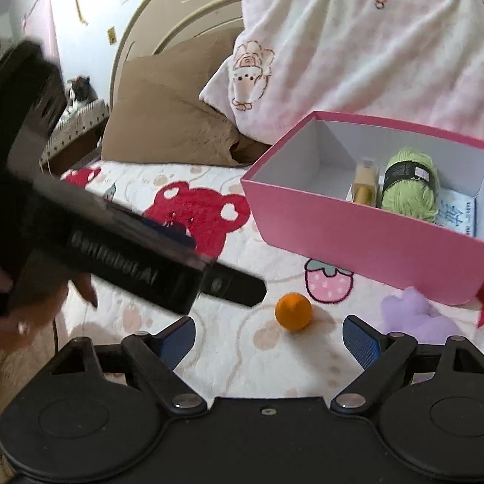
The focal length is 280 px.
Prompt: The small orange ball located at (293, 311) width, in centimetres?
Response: 4.0 centimetres wide.

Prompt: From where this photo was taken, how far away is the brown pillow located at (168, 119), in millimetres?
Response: I'd estimate 568 millimetres.

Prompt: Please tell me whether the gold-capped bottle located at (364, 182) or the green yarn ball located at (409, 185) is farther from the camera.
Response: I think the gold-capped bottle.

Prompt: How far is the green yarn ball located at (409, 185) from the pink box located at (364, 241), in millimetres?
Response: Somewhere around 105 millimetres.

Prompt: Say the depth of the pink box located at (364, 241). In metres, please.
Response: Its depth is about 0.276 metres.

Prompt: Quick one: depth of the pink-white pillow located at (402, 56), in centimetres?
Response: Somewhere near 29.3 centimetres.

